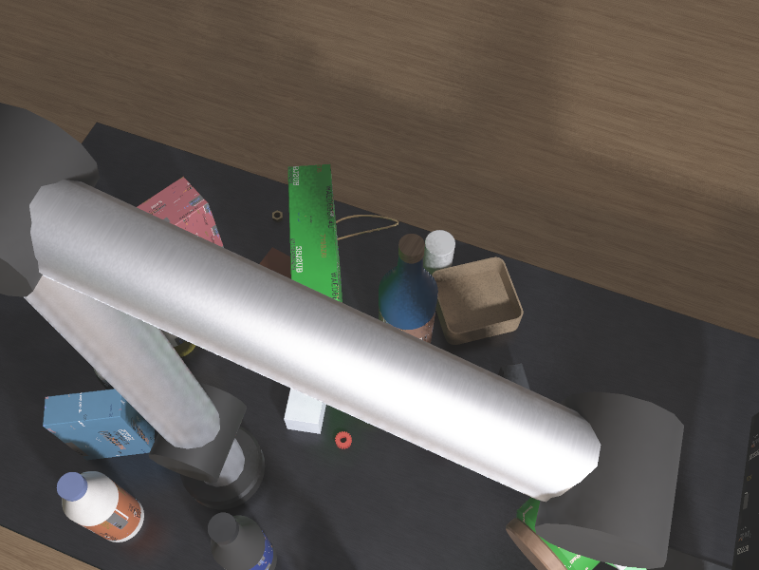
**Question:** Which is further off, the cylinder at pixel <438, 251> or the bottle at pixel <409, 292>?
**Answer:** The cylinder.

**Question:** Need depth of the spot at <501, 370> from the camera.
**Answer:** 1.083m.

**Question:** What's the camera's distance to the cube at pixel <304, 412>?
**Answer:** 1.047m.

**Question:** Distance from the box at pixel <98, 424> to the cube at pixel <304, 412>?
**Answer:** 0.264m.

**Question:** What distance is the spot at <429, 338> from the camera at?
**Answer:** 1.062m.

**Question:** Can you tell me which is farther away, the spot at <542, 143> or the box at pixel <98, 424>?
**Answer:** The spot at <542, 143>.

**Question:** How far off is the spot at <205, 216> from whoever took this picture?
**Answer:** 1.079m.

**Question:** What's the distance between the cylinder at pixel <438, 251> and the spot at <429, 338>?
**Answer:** 0.147m.

